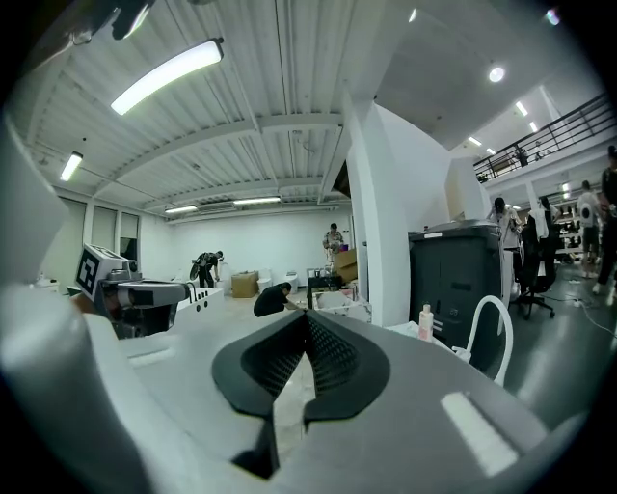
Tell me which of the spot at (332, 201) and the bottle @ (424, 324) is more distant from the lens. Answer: spot at (332, 201)
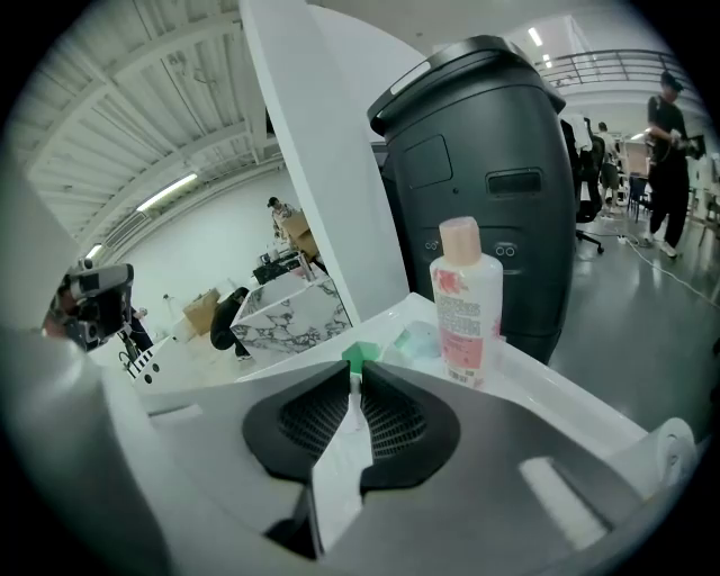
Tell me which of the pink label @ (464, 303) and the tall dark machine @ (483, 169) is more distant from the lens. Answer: tall dark machine
